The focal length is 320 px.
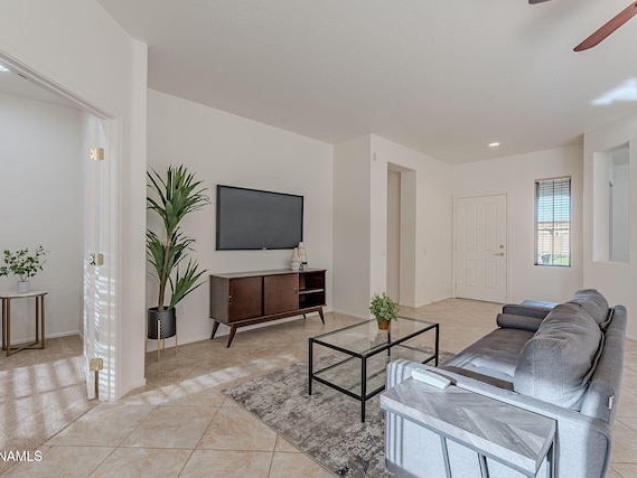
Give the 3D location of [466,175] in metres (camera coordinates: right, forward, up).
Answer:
(2.90, 6.45, 1.26)

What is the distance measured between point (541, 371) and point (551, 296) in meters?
5.20

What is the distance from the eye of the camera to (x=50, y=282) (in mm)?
3573

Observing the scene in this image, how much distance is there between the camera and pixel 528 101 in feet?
11.7

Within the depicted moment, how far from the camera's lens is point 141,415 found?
80.8 inches

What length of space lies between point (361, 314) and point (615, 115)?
3976 mm

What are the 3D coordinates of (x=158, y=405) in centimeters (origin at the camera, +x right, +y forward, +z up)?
(-110, 218, -114)

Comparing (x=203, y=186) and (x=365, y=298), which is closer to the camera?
(x=203, y=186)

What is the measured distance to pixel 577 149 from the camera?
5235 millimetres

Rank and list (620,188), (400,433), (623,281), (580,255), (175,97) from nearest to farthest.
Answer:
(400,433), (175,97), (623,281), (580,255), (620,188)

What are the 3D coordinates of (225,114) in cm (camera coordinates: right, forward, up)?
(-112, 385, 149)

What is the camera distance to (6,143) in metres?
3.28

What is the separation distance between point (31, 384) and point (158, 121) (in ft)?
8.35

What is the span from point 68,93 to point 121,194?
2.24 ft

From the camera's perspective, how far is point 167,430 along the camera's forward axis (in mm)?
1908

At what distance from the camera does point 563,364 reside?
1.20m

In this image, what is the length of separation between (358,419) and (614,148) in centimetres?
474

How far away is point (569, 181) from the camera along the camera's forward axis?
5.35 meters

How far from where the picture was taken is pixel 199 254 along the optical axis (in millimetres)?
3592

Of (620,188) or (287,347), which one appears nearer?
(287,347)

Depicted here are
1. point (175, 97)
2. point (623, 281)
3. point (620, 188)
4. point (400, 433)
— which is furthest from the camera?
point (620, 188)

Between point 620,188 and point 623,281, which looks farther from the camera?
point 620,188

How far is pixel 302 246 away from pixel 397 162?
6.95 ft
